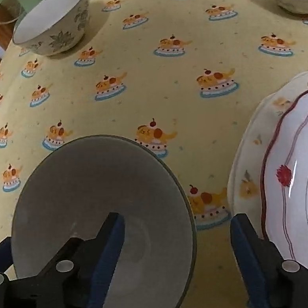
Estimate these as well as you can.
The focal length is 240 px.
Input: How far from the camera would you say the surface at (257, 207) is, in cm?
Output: 12.7 cm.
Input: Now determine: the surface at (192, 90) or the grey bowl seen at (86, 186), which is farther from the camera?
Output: Looks like the surface at (192, 90).
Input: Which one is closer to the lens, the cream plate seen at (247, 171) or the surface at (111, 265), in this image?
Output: The surface at (111, 265) sits closer.
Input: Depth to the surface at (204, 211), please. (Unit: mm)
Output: The depth is 179 mm.
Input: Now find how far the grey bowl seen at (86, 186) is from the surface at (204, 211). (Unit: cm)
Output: The distance is about 8.9 cm.
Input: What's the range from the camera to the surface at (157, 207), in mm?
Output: Estimated at 133 mm.
